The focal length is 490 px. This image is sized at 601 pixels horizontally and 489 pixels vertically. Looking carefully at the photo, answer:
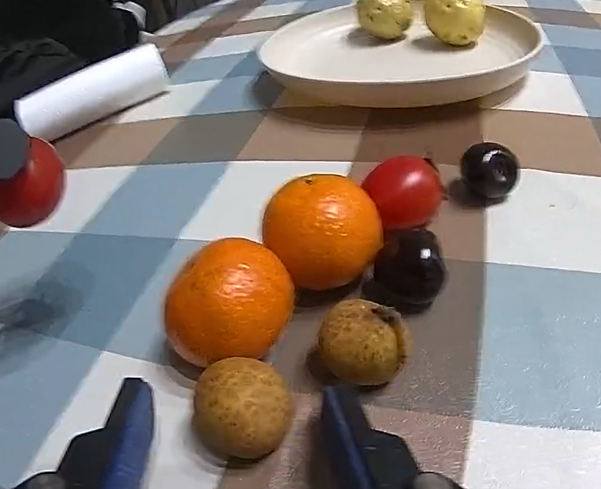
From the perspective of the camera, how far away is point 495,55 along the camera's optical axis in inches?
12.78

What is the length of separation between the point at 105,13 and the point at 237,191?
0.810m

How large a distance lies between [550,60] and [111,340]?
35.4 cm

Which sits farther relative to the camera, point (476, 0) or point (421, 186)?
point (476, 0)

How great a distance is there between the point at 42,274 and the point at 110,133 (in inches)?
6.45

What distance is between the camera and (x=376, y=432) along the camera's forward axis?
0.322 feet

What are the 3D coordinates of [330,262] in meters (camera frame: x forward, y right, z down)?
(0.161, 0.010, 0.006)

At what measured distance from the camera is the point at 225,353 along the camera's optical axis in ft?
0.464

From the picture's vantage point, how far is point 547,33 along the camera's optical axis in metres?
0.368

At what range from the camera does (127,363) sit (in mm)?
171

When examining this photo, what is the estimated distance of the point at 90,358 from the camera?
0.574 ft

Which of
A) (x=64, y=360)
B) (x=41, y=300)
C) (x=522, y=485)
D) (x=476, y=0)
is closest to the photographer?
(x=522, y=485)

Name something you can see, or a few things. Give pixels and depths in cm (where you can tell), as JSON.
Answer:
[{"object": "white paper towel roll", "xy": [94, 98], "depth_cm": 36.2}, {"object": "small round brownish-yellow fruit", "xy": [244, 406], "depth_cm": 12.2}, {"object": "wide cream round plate", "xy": [402, 79]}]

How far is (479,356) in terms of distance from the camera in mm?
147

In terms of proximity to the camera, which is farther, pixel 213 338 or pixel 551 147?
pixel 551 147

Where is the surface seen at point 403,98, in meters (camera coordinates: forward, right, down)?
(0.258, 0.059, -0.081)

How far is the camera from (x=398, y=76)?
320 mm

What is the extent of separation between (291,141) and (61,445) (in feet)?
0.664
